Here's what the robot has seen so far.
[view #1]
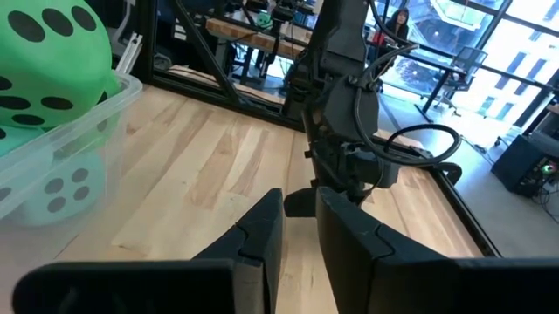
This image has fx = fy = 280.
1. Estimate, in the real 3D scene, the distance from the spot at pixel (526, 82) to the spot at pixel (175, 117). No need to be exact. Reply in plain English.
Somewhere around 5.50m.
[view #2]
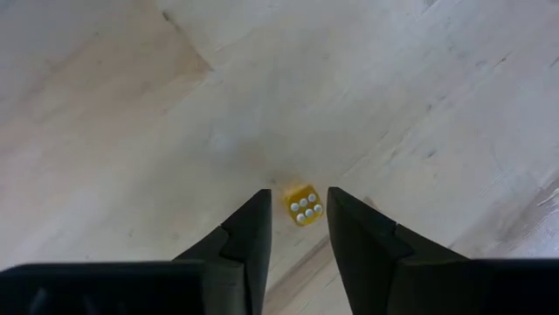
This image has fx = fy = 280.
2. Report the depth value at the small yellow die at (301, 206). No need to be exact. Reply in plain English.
That's 0.13m.
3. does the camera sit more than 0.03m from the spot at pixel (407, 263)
Yes.
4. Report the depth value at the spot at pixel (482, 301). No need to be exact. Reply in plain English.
It's about 0.04m away.
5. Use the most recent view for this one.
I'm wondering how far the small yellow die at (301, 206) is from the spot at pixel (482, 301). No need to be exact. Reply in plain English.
0.09m or so.
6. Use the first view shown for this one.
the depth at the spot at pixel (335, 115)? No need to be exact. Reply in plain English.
About 0.30m from the camera.
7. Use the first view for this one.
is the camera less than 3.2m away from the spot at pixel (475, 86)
No.
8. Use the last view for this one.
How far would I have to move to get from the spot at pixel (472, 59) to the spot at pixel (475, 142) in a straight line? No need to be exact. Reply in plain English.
Straight line: 0.04m.
